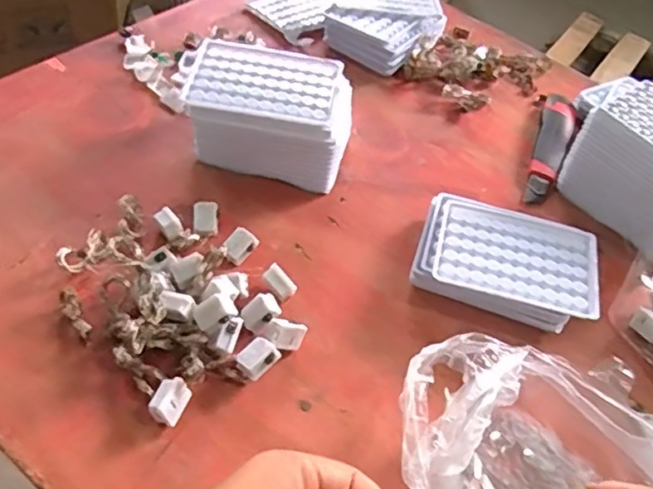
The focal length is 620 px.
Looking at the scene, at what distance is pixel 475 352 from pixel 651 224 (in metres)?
0.246

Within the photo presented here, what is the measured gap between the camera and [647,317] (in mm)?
507

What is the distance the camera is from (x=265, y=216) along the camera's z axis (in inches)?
21.73

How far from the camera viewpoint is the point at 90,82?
623 millimetres

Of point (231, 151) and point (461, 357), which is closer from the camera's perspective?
point (461, 357)

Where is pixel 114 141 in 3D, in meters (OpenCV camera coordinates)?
(-0.194, -0.095, 0.582)

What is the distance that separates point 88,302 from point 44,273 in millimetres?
45

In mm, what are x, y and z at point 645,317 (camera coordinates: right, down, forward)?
(265, 61, 509)

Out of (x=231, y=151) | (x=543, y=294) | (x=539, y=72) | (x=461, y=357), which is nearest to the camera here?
(x=461, y=357)

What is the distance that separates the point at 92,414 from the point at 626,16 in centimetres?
217.5

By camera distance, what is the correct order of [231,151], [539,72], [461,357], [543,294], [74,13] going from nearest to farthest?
[461,357]
[543,294]
[231,151]
[539,72]
[74,13]

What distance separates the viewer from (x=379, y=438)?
431 millimetres

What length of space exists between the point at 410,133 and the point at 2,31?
34.53 inches

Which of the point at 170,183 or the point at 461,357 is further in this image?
the point at 170,183

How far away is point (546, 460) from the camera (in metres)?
0.432

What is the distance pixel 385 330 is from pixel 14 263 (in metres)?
0.287

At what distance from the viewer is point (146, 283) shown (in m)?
0.448

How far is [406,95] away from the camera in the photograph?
695mm

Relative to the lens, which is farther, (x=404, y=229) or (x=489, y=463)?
(x=404, y=229)

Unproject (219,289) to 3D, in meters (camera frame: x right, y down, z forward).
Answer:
(-0.076, 0.032, 0.446)

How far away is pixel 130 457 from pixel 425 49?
0.531 metres

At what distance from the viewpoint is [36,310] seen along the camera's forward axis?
1.498ft

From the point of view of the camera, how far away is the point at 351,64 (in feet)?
2.339
